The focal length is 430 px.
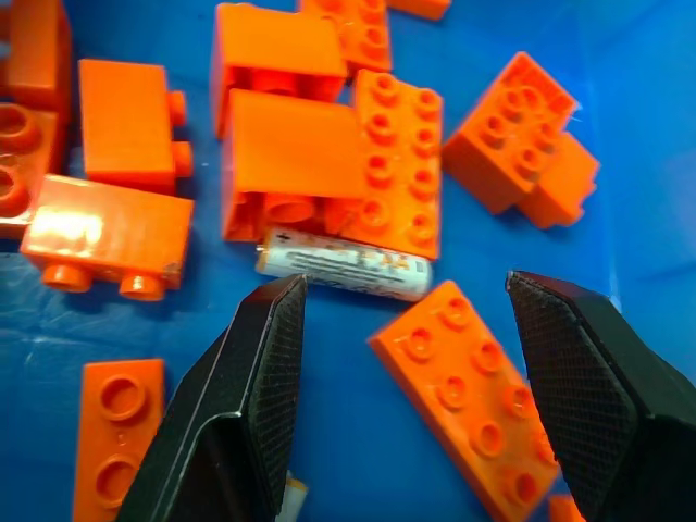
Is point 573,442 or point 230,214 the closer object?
point 573,442

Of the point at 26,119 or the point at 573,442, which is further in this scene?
the point at 26,119

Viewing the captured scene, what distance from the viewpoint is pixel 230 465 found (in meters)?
0.061

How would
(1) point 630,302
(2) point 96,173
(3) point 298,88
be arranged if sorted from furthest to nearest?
(1) point 630,302, (3) point 298,88, (2) point 96,173

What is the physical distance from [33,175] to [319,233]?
7.0 cm

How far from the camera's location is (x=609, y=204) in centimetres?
16.9

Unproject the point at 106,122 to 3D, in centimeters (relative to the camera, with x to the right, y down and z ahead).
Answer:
(-5.6, -3.3, 10.1)

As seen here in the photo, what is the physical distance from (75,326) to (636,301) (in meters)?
0.175

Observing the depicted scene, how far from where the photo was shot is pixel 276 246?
4.49 inches

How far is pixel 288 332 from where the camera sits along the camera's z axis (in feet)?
0.276

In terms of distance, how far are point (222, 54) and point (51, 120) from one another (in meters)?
0.044

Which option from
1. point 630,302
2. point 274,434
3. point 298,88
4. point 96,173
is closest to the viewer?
point 274,434

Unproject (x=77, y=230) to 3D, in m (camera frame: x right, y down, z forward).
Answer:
(-0.057, -0.007, 0.092)

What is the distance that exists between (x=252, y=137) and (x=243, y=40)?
27mm

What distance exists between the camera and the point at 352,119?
0.113 metres

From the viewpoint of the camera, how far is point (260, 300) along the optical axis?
82 millimetres

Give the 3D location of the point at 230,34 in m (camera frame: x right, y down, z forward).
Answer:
(-0.028, -0.056, 0.105)

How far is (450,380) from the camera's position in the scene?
0.118 metres

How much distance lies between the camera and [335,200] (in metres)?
0.111

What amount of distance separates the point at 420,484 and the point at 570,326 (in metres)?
0.064

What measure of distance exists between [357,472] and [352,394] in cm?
1.9

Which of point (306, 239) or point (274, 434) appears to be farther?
point (306, 239)

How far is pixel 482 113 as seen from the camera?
0.482 feet
